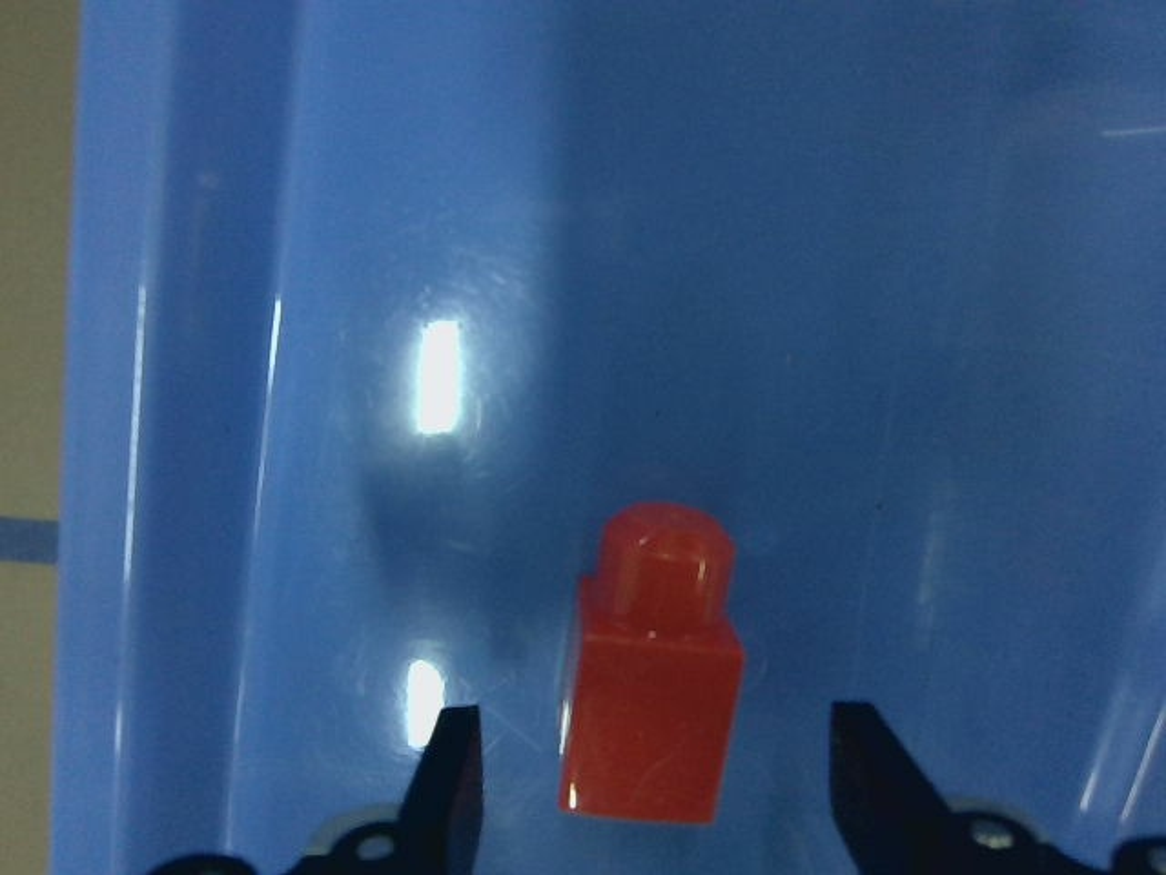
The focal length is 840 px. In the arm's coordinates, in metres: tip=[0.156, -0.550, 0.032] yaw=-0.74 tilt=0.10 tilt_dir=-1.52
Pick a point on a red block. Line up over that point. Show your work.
Red block: at (653, 702)
Going straight down, the gripper lands at: (648, 724)
Gap right in the image ≈ 0.001 m
Gap up in the image ≈ 0.005 m
Image right, in the arm's axes = (cos(yaw), sin(yaw)) = (cos(-0.74), sin(-0.74)) = (0.738, -0.674)
Image up, in the arm's axes = (-sin(yaw), cos(yaw)) = (0.674, 0.738)
Move = gap right · image right + gap up · image up = 0.001 · (0.738, -0.674) + 0.005 · (0.674, 0.738) = (0.004, 0.003) m
Target = tip + move = (0.156, -0.550) + (0.004, 0.003) = (0.160, -0.547) m
Distance to move = √(0.004² + 0.003²) = 0.005 m
Lined up to begin with (within 0.02 m)? 0.005 < 0.02, so yes
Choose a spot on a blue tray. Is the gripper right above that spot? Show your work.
Blue tray: at (822, 276)
Going straight down, the gripper lands at: (648, 724)
Gap right in the image ≈ 0.042 m
Gap up in the image ≈ 0.087 m
Image right, in the arm's axes = (cos(yaw), sin(yaw)) = (cos(-0.74), sin(-0.74)) = (0.738, -0.674)
Image up, in the arm's axes = (-sin(yaw), cos(yaw)) = (0.674, 0.738)
Move = gap right · image right + gap up · image up = 0.042 · (0.738, -0.674) + 0.087 · (0.674, 0.738) = (0.090, 0.036) m
Target = tip + move = (0.156, -0.550) + (0.090, 0.036) = (0.246, -0.514) m
Distance to move = √(0.090² + 0.036²) = 0.097 m
Lined up (within 0.02 m)? 0.097 ≥ 0.02, so no
